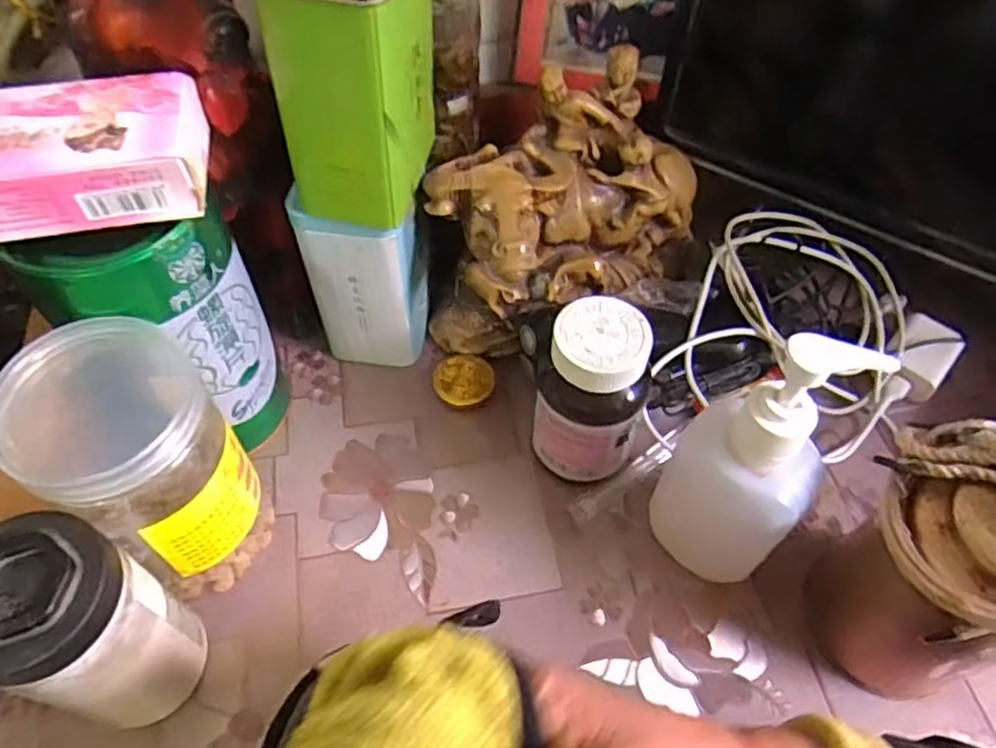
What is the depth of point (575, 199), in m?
0.41
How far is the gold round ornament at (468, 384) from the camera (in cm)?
47.2
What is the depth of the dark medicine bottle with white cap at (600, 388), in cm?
40.1
